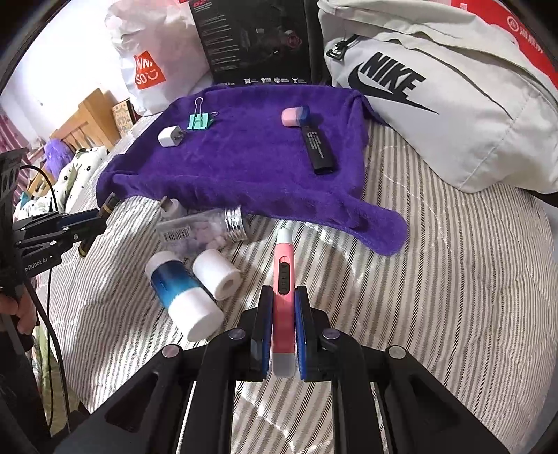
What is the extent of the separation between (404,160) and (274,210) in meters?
0.169

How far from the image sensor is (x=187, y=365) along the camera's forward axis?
0.063 meters

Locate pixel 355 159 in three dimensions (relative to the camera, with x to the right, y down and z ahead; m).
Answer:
(0.063, -0.069, 0.174)

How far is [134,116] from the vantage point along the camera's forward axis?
23.08 inches

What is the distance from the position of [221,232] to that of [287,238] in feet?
0.210

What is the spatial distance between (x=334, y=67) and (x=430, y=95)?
18.2 cm

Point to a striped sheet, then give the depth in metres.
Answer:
[436,279], 0.148 metres

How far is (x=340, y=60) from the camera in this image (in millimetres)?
234

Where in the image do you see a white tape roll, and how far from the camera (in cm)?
(216, 274), 15.0 cm

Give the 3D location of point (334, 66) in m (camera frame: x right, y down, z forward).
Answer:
(0.080, -0.271, 0.253)

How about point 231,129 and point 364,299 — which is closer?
point 364,299

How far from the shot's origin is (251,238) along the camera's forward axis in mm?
192

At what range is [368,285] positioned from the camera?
0.515 feet

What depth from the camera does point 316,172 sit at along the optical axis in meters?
0.206

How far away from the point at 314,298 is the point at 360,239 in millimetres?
61

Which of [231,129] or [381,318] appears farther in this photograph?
[231,129]

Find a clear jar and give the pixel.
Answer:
(205, 227)

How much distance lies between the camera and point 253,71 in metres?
0.315

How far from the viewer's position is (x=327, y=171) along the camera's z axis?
0.206 metres

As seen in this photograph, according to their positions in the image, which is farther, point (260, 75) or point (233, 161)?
point (260, 75)
